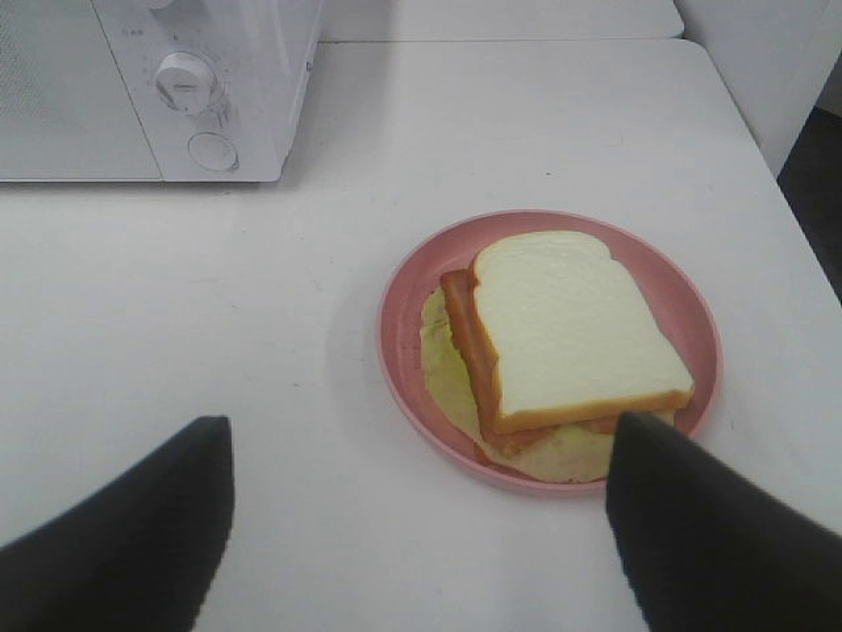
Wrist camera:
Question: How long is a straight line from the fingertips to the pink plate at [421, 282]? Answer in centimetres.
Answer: Around 33.1 centimetres, I'd say.

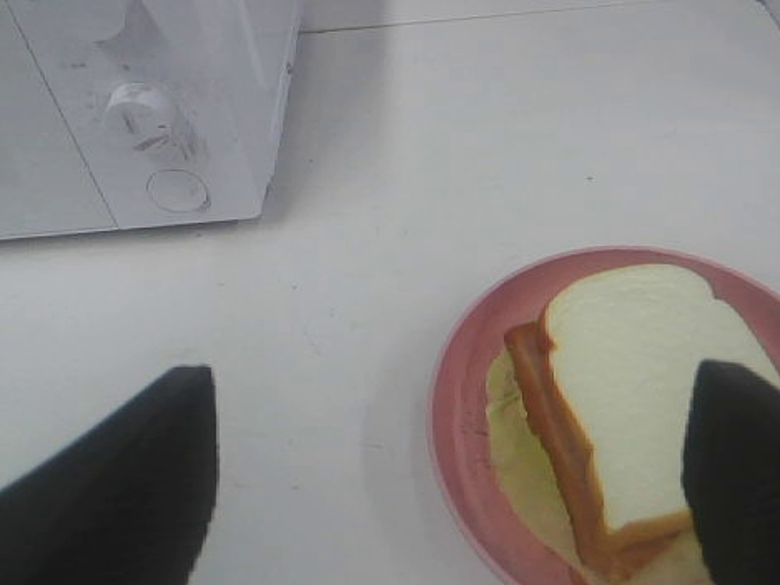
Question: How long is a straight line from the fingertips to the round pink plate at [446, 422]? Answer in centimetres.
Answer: Around 30.8 centimetres, I'd say.

